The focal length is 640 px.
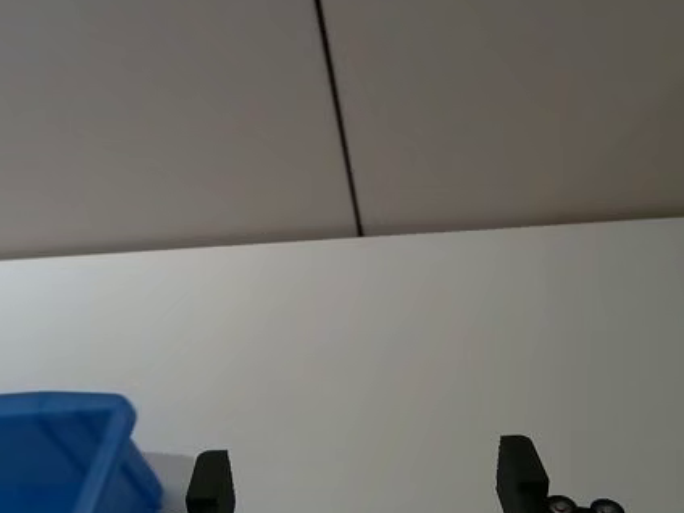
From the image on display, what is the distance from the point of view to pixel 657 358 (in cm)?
36.6

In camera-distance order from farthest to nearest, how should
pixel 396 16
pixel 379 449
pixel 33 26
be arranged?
1. pixel 33 26
2. pixel 396 16
3. pixel 379 449

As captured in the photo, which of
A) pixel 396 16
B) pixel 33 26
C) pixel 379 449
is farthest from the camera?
pixel 33 26

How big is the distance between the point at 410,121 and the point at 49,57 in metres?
0.247

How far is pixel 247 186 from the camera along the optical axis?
1.597ft

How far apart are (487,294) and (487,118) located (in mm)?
117

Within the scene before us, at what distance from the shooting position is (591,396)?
13.96 inches

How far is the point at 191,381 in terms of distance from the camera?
411 mm

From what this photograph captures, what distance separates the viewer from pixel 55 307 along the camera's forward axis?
49.2 cm

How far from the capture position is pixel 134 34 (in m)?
0.419

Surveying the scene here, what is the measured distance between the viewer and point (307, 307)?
1.463 ft

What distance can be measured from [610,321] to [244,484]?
9.56 inches

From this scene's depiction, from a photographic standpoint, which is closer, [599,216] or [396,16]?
[396,16]

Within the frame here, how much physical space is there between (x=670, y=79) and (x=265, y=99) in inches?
10.12

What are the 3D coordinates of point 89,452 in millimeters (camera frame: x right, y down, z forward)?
(-135, 105, 333)

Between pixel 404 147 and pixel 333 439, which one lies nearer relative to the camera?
pixel 333 439

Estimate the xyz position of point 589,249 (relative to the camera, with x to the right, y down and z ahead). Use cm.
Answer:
(17.3, -0.5, 44.3)

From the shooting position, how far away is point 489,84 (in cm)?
41.2

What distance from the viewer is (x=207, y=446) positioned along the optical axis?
37.1 cm

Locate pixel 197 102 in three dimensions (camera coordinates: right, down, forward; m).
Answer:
(-0.099, -0.106, 0.446)

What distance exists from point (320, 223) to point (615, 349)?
235mm

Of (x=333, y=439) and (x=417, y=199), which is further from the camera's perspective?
(x=417, y=199)

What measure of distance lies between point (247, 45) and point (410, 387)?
0.239 metres
